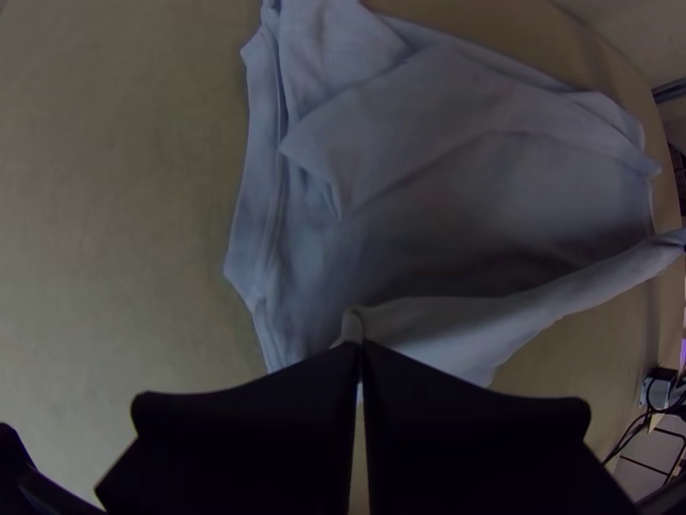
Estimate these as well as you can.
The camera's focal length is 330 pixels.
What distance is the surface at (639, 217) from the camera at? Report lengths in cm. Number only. 34.0
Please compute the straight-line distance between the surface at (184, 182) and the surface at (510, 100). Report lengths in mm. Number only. 274
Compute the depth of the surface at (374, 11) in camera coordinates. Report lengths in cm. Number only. 23.3
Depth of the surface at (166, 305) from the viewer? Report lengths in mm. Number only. 183
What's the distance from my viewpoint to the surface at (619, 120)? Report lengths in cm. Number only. 31.1
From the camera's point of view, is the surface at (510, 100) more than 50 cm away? No
